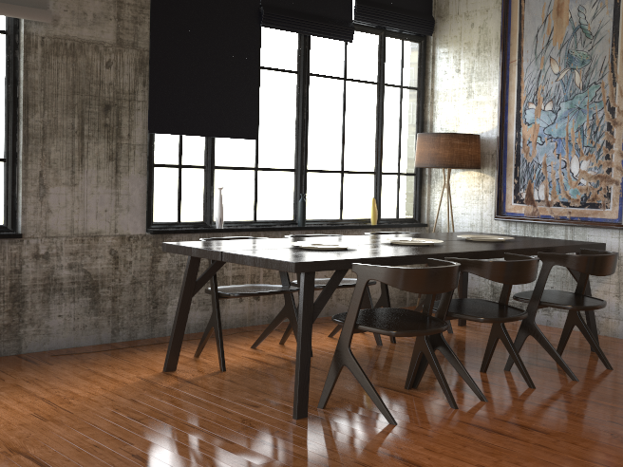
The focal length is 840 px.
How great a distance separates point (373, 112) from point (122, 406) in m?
5.17

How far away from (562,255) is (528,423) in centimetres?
168

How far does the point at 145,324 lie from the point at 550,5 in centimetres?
529

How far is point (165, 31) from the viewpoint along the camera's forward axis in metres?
7.78

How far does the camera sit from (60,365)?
673 cm

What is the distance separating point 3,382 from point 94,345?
4.52 feet

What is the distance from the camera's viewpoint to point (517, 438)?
16.6 feet

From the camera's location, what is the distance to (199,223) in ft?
27.1

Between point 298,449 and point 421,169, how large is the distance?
594 cm

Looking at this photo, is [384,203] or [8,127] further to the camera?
[384,203]

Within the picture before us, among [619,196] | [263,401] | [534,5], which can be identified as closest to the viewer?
[263,401]

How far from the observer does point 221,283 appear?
27.4ft

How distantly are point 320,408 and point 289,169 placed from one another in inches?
149

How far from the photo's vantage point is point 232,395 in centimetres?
593

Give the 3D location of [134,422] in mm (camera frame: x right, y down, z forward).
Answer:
(-1080, 1158, 5251)

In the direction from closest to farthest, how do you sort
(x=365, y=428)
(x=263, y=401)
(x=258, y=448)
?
(x=258, y=448) < (x=365, y=428) < (x=263, y=401)

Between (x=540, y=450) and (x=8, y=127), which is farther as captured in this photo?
(x=8, y=127)

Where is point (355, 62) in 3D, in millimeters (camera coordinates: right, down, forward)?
(499, -1934, 9439)

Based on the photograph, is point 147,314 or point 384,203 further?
point 384,203

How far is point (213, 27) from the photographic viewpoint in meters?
8.11

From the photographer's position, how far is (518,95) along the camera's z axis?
9.12m

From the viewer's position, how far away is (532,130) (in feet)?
29.5

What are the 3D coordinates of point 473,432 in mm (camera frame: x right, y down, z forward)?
(995, 1221, 5152)
